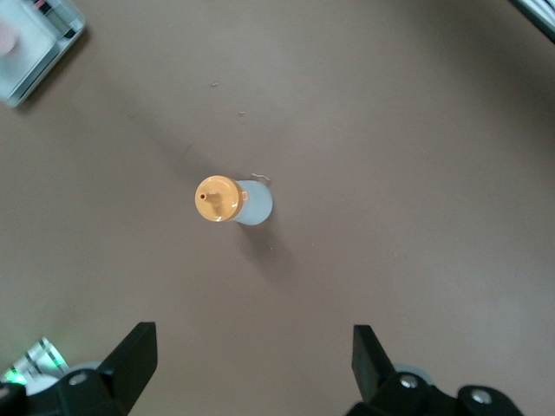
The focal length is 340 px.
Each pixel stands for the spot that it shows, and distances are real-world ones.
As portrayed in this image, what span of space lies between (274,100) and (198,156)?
154 millimetres

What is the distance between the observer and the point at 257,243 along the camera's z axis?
53.6 cm

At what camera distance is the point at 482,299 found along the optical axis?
0.48 metres

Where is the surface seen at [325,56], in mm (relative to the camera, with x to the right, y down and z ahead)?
(72, -238, 521)

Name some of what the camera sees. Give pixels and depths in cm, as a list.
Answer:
- sauce (232, 199): 37.5 cm

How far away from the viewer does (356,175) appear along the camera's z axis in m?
0.51

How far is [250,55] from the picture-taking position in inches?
21.32

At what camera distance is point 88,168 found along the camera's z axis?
589 mm

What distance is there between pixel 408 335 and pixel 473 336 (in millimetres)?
89

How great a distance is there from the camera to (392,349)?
1.640ft

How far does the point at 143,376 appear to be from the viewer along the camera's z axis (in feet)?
0.44

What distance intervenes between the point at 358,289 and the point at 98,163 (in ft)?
1.60

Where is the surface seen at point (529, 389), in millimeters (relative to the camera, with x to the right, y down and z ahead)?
(351, 253, 468)

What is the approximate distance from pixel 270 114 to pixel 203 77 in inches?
5.20

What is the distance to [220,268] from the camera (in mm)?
546

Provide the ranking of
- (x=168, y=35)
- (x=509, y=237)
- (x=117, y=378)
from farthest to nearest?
(x=168, y=35)
(x=509, y=237)
(x=117, y=378)

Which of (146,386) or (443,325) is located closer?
(443,325)

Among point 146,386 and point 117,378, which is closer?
point 117,378
